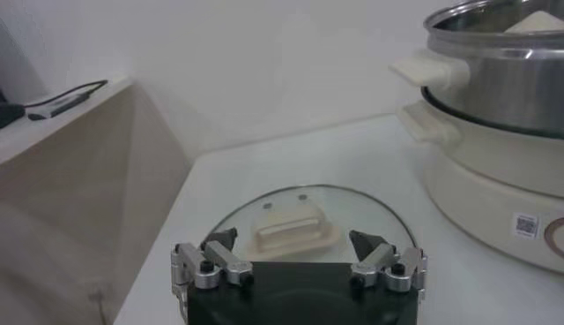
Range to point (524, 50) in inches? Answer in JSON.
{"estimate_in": 7.9}
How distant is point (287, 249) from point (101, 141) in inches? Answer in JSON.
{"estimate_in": 22.5}
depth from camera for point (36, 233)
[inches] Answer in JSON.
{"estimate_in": 32.8}
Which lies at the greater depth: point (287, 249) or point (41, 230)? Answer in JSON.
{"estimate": "point (41, 230)"}
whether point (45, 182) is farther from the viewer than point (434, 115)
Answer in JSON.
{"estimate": true}
